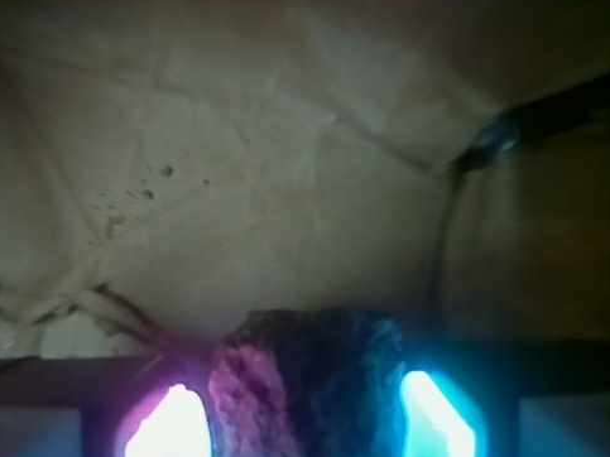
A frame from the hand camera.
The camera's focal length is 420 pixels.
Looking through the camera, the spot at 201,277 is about 9 centimeters away.
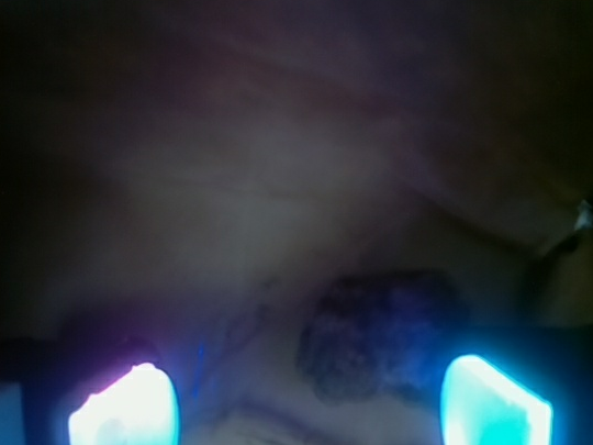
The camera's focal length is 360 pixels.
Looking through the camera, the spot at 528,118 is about 12 centimeters away.
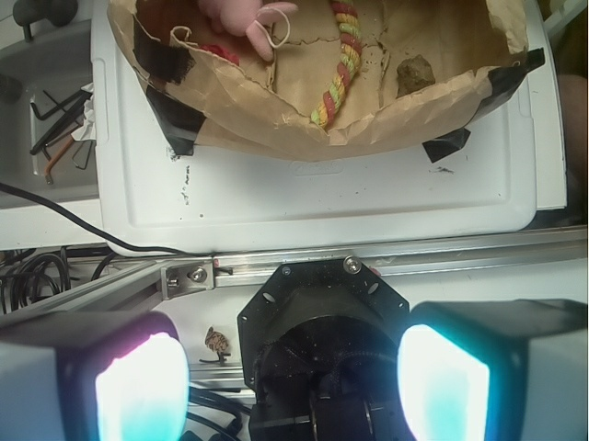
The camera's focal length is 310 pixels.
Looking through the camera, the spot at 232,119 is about 17 centimeters away.
